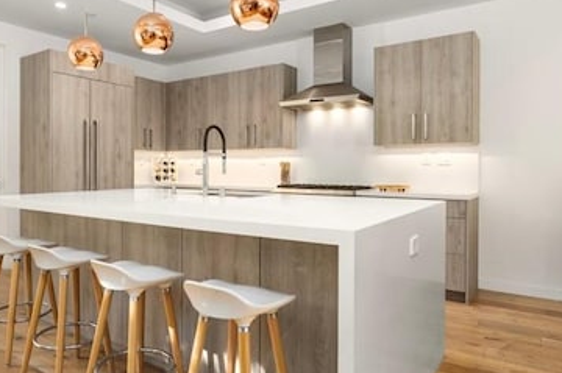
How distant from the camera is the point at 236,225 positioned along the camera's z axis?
1.55 metres

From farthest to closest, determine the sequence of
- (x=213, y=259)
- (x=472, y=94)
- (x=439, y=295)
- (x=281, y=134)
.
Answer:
(x=281, y=134) → (x=472, y=94) → (x=439, y=295) → (x=213, y=259)

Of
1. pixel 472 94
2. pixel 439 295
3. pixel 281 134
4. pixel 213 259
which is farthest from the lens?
pixel 281 134

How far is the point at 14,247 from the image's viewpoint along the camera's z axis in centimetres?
233

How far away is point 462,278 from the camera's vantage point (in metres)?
3.92

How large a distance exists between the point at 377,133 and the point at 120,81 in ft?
9.84

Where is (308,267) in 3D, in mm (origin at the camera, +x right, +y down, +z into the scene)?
(99, 332, 1824)

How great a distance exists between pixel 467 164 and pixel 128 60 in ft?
14.7

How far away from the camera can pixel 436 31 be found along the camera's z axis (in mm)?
4558

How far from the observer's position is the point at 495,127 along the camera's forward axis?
14.2 feet

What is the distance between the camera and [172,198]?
2.52m

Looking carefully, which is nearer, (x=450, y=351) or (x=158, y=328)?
(x=158, y=328)

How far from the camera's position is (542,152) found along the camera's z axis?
4.16 m

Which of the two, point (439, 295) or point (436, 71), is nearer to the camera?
point (439, 295)

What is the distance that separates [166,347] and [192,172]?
4118mm

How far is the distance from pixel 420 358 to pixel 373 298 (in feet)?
2.89

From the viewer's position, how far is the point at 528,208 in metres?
4.23

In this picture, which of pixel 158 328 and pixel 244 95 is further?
pixel 244 95

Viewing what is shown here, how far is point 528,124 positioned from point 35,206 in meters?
4.13

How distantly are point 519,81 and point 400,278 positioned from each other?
127 inches

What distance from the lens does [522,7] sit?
13.7 ft

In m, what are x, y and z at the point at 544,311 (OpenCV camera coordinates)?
(2.06, 0.99, 3.79)

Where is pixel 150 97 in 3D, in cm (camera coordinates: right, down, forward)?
(-185, -125, 578)
